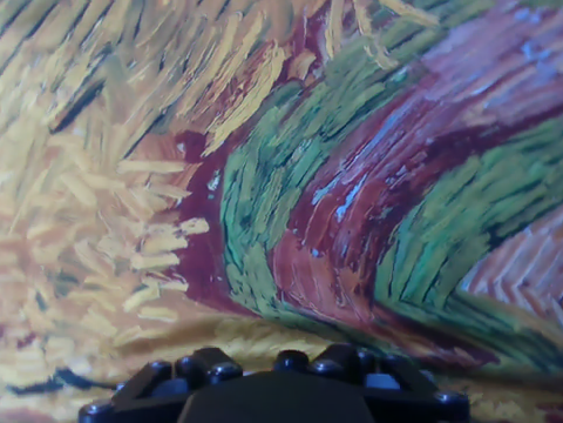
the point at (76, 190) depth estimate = 446 mm
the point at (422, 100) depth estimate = 413 mm
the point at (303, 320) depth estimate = 424 mm
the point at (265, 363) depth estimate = 421 mm
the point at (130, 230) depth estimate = 441 mm
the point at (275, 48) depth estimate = 424 mm
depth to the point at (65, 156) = 446 mm
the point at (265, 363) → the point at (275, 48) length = 251 mm
